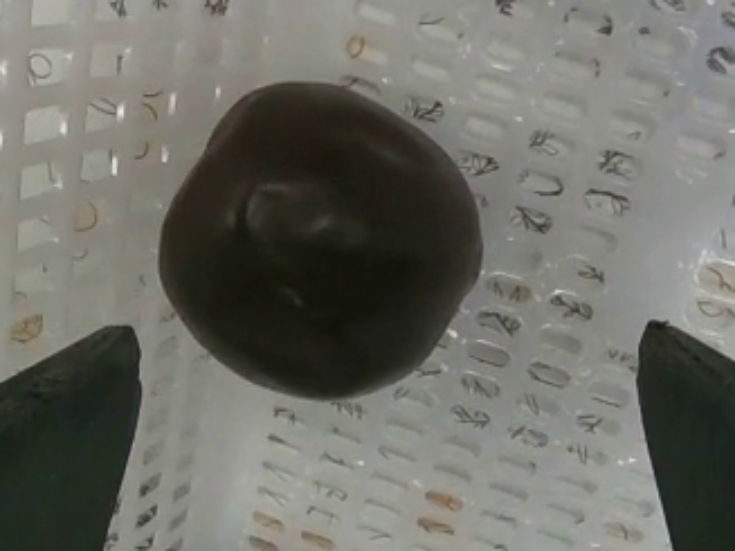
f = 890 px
| point <259, 390> camera depth (centimetres) | 25.1 |
| sensor-to-point <248, 25> distance (centimetres) | 19.3 |
| point <277, 351> compared to point <109, 549>, nearer | point <277, 351> |
| d(point <277, 351>, point <201, 167>) (centimetres) | 3.8 |
| depth reading for point <205, 136> (centimetres) | 19.5 |
| point <201, 167> z-depth (centimetres) | 16.8 |
| point <320, 405> depth from viewpoint (centimetres) | 24.7 |
